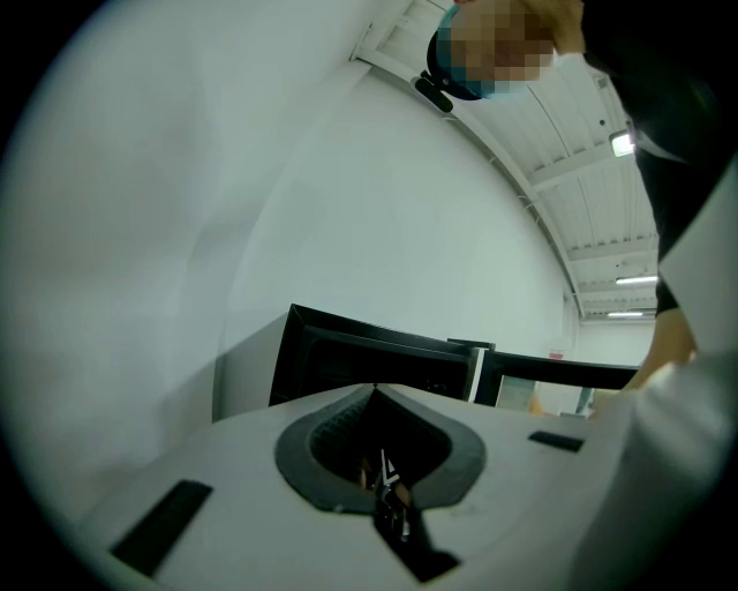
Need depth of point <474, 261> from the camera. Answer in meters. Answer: 0.948 m
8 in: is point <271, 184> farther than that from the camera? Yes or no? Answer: yes
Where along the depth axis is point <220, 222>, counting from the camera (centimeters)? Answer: 39.9 cm
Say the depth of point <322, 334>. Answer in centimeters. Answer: 22.0 cm
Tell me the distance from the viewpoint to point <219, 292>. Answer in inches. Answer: 15.9 in
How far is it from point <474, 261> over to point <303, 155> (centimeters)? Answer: 102.5 cm
